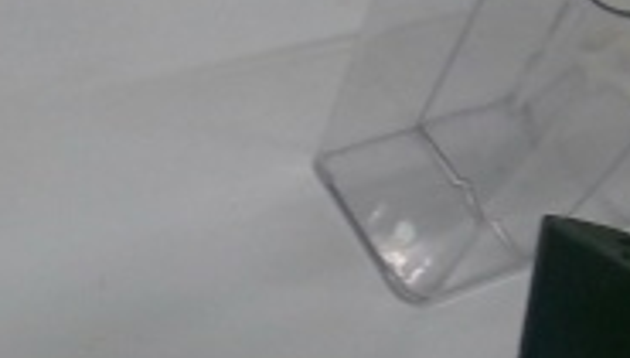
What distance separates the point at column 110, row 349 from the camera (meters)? 0.183
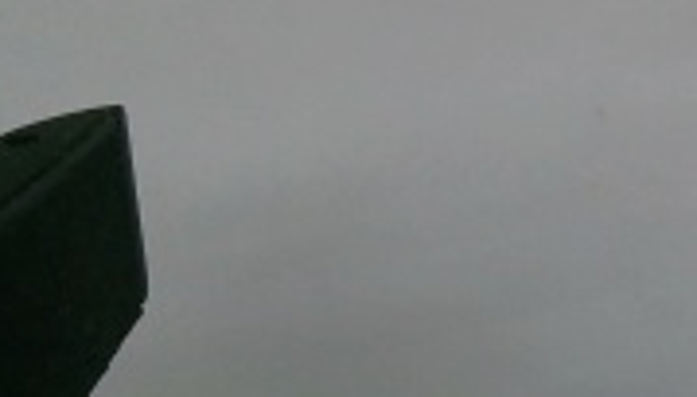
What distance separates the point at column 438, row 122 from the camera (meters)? 0.184
